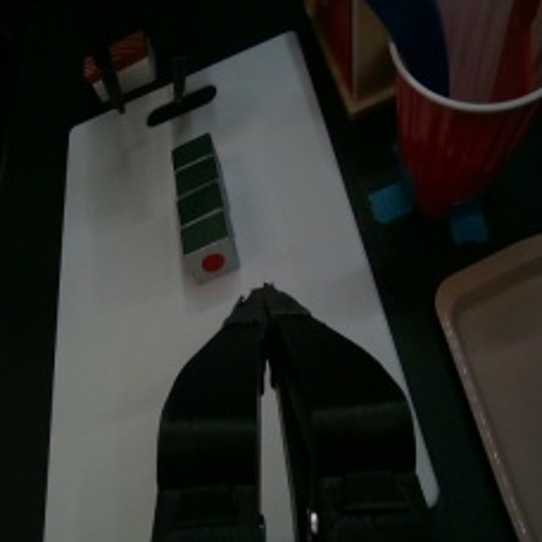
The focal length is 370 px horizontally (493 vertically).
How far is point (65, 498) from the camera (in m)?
0.261
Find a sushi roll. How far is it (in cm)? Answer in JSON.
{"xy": [200, 208], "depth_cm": 28.5}
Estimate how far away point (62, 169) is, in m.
0.419
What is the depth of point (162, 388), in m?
0.275
